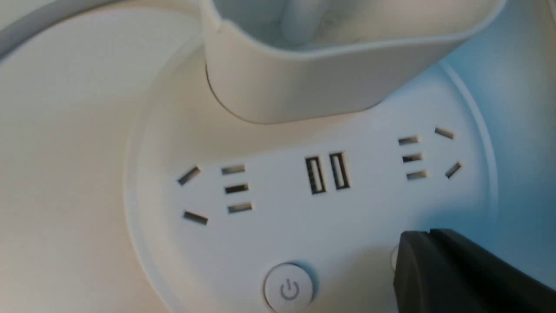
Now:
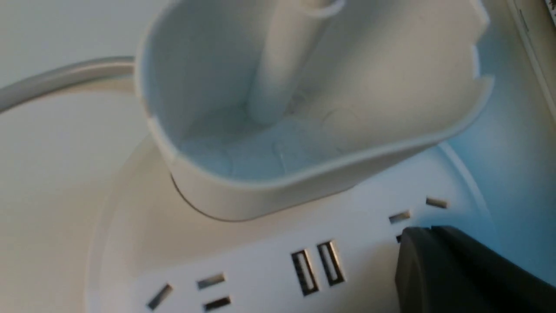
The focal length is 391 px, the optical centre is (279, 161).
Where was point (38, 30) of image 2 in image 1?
out of view
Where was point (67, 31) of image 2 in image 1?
out of view
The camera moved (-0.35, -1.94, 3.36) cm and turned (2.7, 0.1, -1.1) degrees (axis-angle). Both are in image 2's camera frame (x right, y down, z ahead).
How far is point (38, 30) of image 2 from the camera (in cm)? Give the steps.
In image 1: out of view, so can't triangulate
Depth by eye ≈ 14.0 cm
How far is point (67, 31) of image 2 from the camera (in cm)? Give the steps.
In image 1: out of view, so can't triangulate
Depth by eye ≈ 14.1 cm
